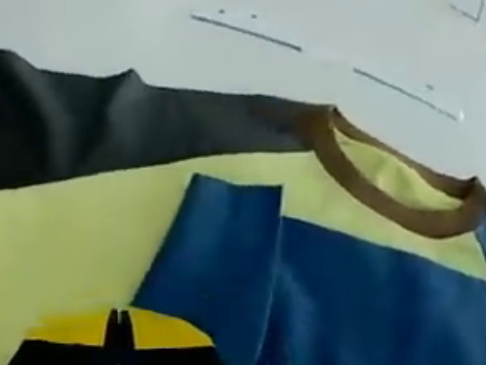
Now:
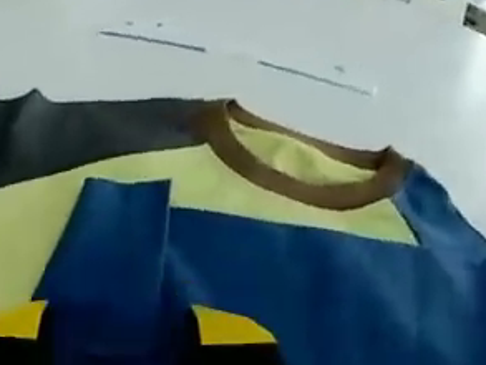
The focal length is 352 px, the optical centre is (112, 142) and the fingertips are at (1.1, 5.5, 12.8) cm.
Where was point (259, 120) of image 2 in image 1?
[359, 132]
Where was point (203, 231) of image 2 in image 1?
[310, 245]
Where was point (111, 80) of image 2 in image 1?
[202, 69]
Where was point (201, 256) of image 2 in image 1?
[308, 272]
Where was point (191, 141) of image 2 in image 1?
[298, 147]
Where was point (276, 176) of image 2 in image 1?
[377, 194]
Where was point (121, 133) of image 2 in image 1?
[224, 129]
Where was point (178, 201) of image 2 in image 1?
[288, 210]
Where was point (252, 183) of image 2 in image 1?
[356, 199]
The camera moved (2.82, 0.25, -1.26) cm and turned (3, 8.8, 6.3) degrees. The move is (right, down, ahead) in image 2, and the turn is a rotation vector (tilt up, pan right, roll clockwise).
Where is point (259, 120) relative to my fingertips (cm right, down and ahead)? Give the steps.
Match in image 1: (359, 132)
Lens distortion: too large to triangulate
Estimated depth ≈ 21.4 cm
Right of the camera ≈ 9.6 cm
Down from the camera ≈ -1.4 cm
From the fingertips = (right, down, depth) - fingertips = (9.6, -1.4, 21.4) - (1.1, 5.5, 12.8) = (8.5, -6.9, 8.6) cm
Would the fingertips close on that exact spot? no
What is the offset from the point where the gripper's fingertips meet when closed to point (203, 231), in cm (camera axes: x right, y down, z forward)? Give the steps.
Match in image 1: (310, 245)
Lens distortion: too large to triangulate
Estimated depth ≈ 15.1 cm
Right of the camera ≈ 4.1 cm
Down from the camera ≈ 4.0 cm
From the fingertips = (right, down, depth) - fingertips = (4.1, 4.0, 15.1) - (1.1, 5.5, 12.8) = (3.0, -1.5, 2.3) cm
Would the fingertips close on that exact spot? no
